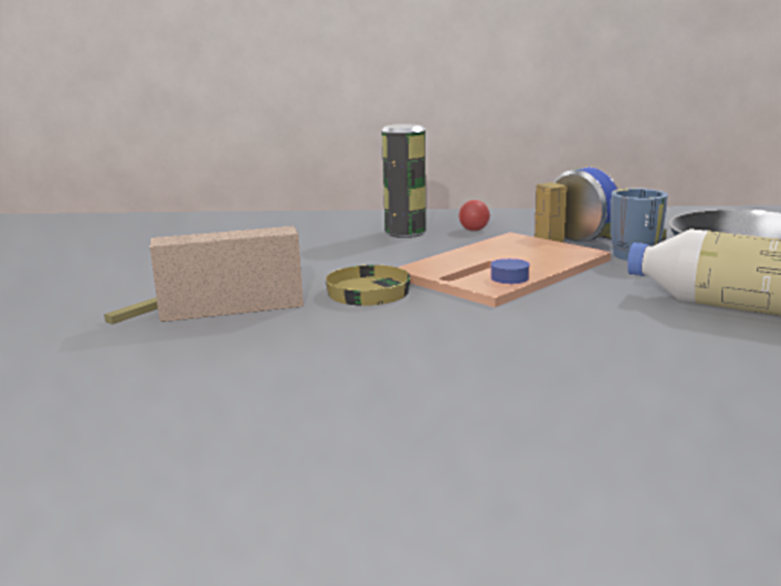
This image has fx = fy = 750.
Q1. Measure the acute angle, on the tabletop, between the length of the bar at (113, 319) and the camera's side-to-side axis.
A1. 52°

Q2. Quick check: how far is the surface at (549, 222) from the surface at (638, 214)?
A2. 11.1 centimetres

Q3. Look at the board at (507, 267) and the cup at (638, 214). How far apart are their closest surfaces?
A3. 1.1 centimetres

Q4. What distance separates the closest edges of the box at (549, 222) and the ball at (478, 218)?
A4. 6.8 centimetres

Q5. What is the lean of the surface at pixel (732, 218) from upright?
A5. 33°

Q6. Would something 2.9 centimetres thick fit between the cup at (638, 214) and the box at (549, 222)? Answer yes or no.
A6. yes

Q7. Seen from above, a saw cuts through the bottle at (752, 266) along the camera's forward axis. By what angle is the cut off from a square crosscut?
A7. 32°

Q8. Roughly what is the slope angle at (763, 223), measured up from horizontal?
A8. 54°

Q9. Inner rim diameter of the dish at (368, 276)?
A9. 8.0 centimetres

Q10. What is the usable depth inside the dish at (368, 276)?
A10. 1.3 centimetres

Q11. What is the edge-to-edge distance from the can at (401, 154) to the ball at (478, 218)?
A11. 4.1 centimetres

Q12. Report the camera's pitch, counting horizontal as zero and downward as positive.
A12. 19°

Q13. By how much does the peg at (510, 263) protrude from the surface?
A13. 1.5 centimetres

